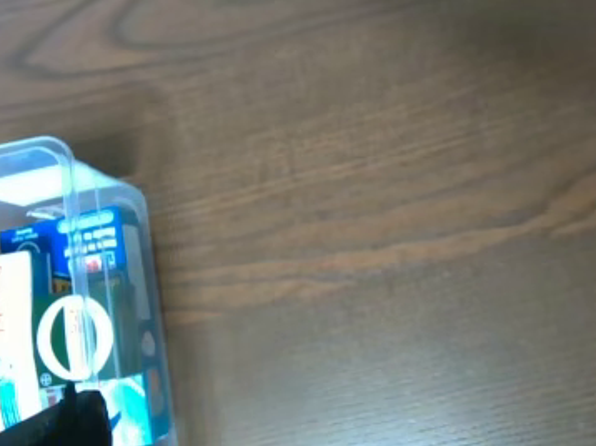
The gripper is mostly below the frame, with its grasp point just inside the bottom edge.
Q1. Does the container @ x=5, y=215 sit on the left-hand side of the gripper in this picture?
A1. Yes.

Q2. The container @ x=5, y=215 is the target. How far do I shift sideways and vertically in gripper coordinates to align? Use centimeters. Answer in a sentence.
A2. The in-plane displacement from the gripper axis to the container @ x=5, y=215 amounts to 28.5 centimeters left and 8.1 centimeters down.

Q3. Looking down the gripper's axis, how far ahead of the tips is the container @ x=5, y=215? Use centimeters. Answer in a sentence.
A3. For the fingertips to be even with the container @ x=5, y=215, the arm must advance 30.6 centimeters.

